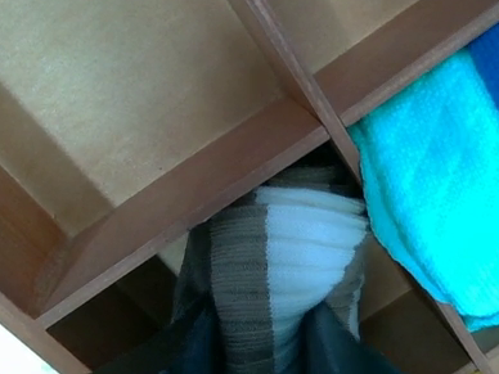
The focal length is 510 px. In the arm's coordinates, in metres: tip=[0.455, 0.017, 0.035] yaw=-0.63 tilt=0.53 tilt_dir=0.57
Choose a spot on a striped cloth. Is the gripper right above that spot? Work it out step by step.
Striped cloth: at (281, 251)
Where the gripper would land: (266, 300)
Offset right in the image ≈ 0.001 m
Offset up in the image ≈ 0.024 m
Image right, in the arm's axes = (cos(yaw), sin(yaw)) = (cos(-0.63), sin(-0.63)) = (0.808, -0.589)
Image up, in the arm's axes = (-sin(yaw), cos(yaw)) = (0.589, 0.808)
Move = offset right * image right + offset up * image up = 0.001 * (0.808, -0.589) + 0.024 * (0.589, 0.808) = (0.015, 0.019) m
Target = tip + move = (0.455, 0.017) + (0.015, 0.019) = (0.470, 0.036) m
Length of the move = sqrt(0.015^2 + 0.019^2) = 0.024 m
Lined up (within 0.02 m)? 0.024 >= 0.02, so no
